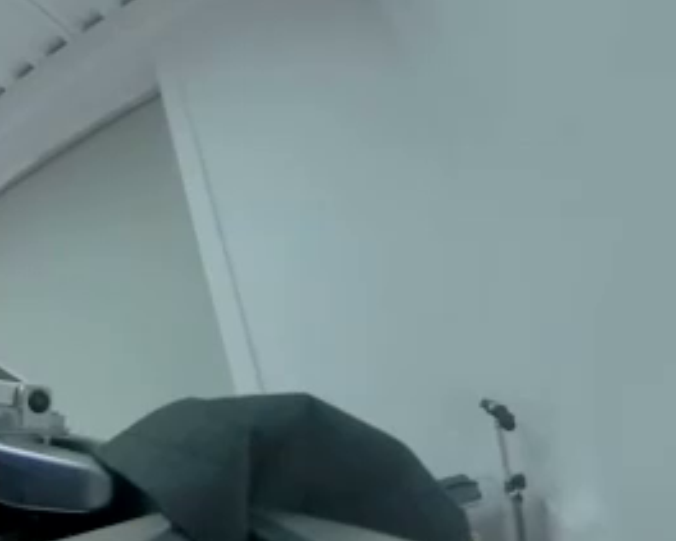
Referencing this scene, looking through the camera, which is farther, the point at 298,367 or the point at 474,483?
the point at 298,367

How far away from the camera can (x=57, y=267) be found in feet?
5.386

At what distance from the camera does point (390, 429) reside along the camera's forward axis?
4.075 feet

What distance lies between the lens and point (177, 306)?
1.547 m

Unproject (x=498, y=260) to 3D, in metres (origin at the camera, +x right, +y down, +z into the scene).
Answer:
(0.515, -0.037, 1.275)

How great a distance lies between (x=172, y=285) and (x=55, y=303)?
71.9 centimetres

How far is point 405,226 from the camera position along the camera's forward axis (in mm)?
1329

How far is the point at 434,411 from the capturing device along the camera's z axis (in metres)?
1.237

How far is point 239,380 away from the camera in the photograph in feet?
4.271

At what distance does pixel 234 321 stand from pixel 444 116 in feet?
3.371

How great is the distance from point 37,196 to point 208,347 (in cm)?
136.4

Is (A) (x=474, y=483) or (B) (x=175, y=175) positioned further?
(B) (x=175, y=175)

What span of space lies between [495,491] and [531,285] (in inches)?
24.51

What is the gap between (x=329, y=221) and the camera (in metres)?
1.359

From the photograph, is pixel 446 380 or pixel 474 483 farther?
pixel 446 380

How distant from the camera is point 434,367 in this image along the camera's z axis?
4.120ft

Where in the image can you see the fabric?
(277, 449)

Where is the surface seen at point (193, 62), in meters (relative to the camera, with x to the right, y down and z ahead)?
(-0.578, -0.919, 1.521)
